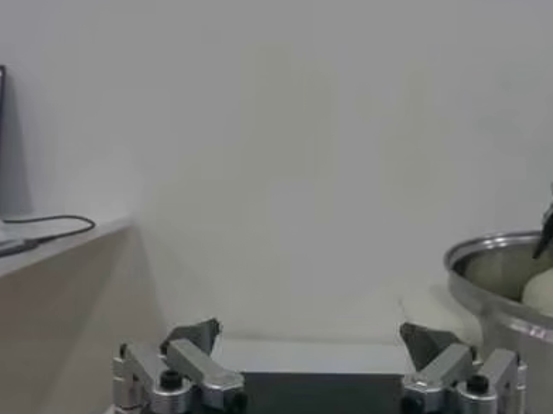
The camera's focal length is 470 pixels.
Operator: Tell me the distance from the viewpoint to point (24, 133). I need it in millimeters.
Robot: Roughly 808 millimeters.
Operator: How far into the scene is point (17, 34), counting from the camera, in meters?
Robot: The depth is 0.798 meters.
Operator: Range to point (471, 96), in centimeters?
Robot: Depth: 65.9 centimeters.
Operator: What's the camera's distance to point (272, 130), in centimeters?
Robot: 72.2 centimeters, roughly.
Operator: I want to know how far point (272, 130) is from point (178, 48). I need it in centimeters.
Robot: The distance is about 19.8 centimeters.
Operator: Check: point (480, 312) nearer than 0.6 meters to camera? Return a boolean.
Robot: True
